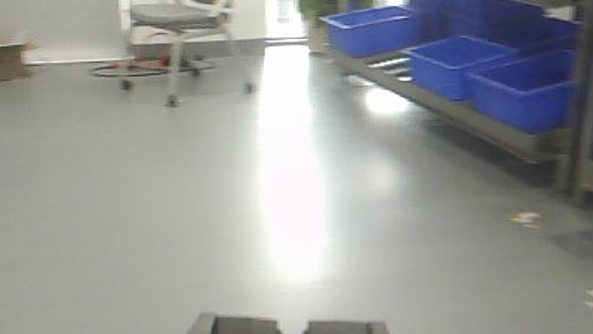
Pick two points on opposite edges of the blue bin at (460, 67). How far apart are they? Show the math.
Real size ≈ 36.9 cm
Endpoints: (413, 75), (500, 62)
Size in the image = √((500 − 413)² + (75 − 62)²) = 88 px
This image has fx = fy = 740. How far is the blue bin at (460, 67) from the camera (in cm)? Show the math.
Distance from the camera = focal length × real size ÷ size in the image = 740 × 36.9 ÷ 88 = 310.3 cm
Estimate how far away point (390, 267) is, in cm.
206.9
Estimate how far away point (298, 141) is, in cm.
309.9
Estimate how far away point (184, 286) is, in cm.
196.5
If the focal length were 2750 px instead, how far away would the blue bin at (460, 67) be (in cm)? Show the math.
Distance from the camera = focal length × real size ÷ size in the image = 2750 × 36.9 ÷ 88 = 1153.1 cm
